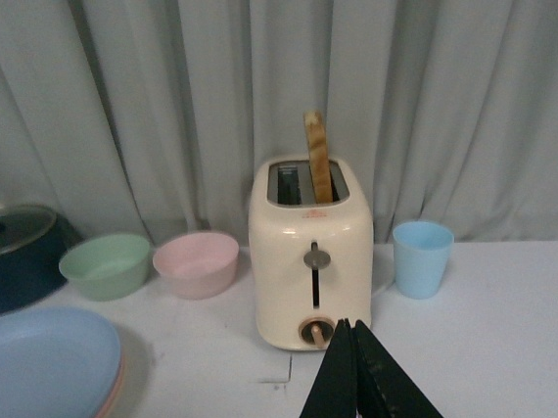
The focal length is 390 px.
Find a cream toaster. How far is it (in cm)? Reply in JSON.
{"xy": [309, 247], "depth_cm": 36.4}
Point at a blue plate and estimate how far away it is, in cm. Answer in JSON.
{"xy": [55, 357], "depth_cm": 43.1}
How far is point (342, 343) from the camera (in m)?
0.09
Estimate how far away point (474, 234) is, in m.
0.63
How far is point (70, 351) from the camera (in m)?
0.43
